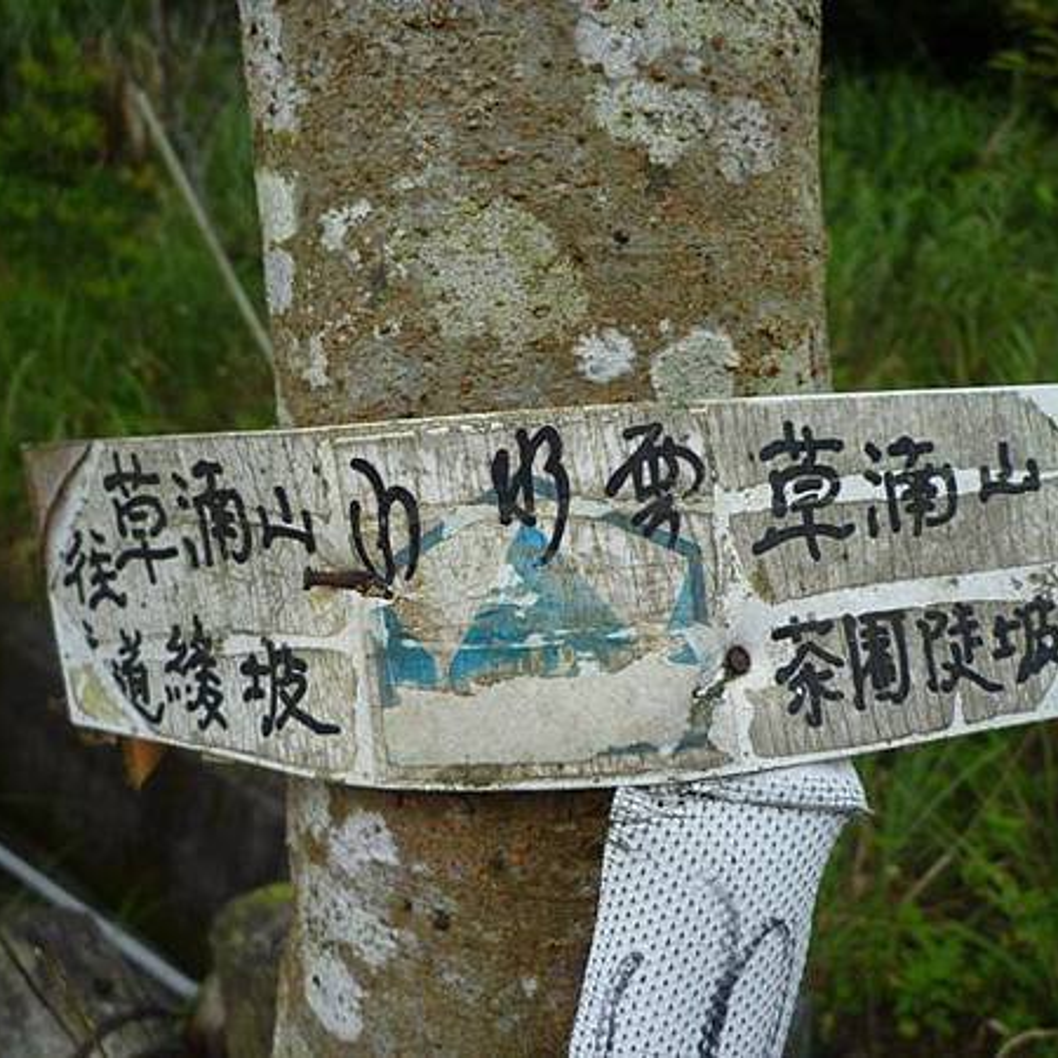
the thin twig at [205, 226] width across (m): 0.01
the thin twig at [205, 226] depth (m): 1.69
